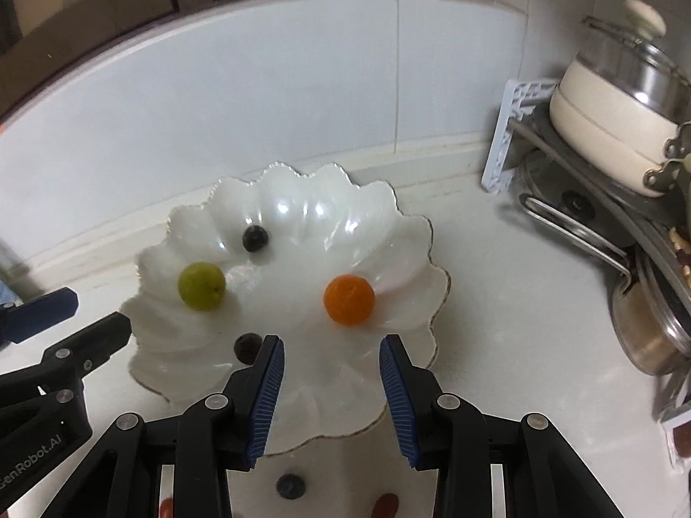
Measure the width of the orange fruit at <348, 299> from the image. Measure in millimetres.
about 44 millimetres
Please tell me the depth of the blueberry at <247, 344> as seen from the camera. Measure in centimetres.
about 25.0 centimetres
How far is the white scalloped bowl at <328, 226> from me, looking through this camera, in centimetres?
about 33.2 centimetres
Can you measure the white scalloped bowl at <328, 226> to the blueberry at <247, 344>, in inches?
about 5.9 inches
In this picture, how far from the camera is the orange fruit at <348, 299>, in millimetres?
about 258 millimetres
